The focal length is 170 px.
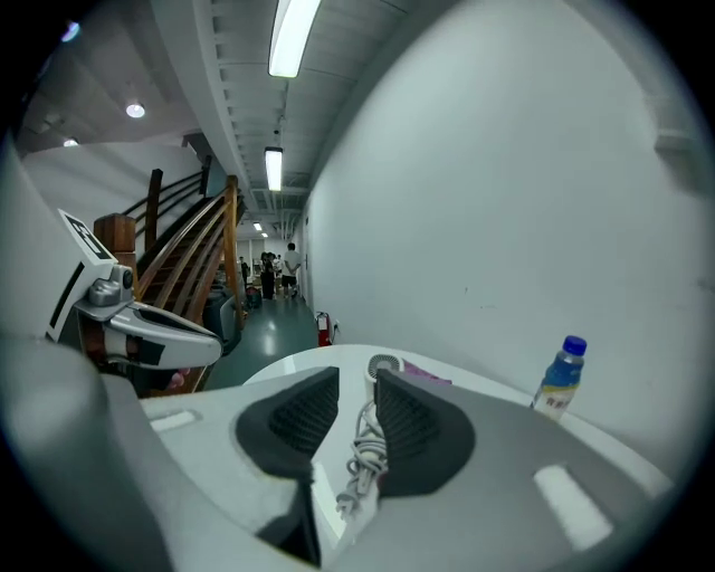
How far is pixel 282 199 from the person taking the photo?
11.498 feet

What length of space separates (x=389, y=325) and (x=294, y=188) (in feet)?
10.966

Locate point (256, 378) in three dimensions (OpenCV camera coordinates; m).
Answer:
(-0.282, 0.259, 0.392)

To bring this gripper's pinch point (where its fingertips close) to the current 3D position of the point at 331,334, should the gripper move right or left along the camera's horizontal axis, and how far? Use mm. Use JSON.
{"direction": "left", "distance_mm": 313}

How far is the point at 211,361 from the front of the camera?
0.417 feet

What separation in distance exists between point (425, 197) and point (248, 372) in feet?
6.889

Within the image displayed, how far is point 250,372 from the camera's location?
148.4 cm

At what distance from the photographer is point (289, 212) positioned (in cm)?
389.6

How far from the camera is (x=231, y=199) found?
211.7 centimetres

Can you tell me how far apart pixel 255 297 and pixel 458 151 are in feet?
14.344

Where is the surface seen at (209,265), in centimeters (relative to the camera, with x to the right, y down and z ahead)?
(-182.7, -24.4, 167.7)

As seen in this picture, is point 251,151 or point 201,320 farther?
point 251,151

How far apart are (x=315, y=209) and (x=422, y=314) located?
2.426m

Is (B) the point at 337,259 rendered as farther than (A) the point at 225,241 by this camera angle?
No

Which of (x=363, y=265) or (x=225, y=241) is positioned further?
(x=225, y=241)

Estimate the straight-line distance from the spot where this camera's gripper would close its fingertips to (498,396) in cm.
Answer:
45.4

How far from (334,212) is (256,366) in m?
1.861

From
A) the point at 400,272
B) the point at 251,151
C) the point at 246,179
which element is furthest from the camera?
the point at 246,179

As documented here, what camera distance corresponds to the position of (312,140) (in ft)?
6.087

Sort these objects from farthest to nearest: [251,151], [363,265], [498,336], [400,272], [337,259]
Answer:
[251,151]
[337,259]
[363,265]
[400,272]
[498,336]

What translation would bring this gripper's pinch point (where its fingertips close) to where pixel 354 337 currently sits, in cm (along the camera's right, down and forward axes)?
(-1.7, 36.4, 118.5)

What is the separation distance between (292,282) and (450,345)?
4.509 metres

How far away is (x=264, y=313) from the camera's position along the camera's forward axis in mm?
3299

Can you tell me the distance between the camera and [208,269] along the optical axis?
1.642m

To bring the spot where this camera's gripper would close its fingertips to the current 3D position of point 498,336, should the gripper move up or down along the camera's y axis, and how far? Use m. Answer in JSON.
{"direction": "down", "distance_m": 0.086}

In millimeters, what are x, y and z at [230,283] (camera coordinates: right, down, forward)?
(-1994, -29, 2282)

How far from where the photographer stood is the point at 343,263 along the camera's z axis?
144.7 cm
